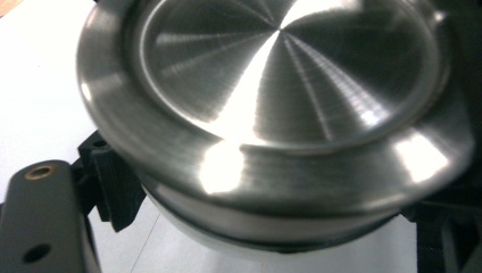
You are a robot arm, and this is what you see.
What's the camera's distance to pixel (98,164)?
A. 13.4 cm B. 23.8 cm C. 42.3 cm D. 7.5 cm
D.
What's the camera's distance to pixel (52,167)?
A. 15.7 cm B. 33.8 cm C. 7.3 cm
C.
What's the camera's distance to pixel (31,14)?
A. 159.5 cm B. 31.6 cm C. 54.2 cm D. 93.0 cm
B.
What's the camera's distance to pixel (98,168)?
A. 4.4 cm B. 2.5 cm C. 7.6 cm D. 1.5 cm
C.
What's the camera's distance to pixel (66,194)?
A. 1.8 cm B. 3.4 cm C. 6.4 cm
C.
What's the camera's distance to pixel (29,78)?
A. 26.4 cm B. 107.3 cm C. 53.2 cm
A.
